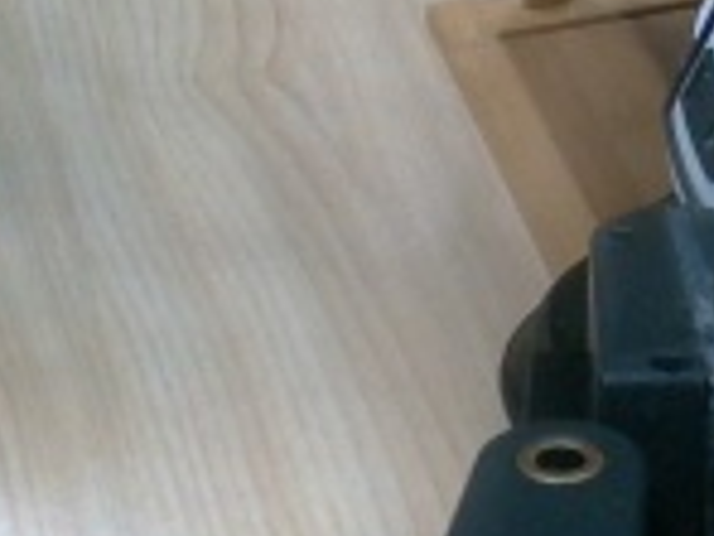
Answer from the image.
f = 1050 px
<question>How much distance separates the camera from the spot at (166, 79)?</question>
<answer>386 mm</answer>
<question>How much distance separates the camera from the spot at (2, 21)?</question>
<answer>399 mm</answer>
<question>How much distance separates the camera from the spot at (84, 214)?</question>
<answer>352 mm</answer>
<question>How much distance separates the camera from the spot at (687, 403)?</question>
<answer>77 mm</answer>
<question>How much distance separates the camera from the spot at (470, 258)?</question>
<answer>344 mm</answer>
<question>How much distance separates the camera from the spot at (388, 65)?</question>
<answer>393 mm</answer>
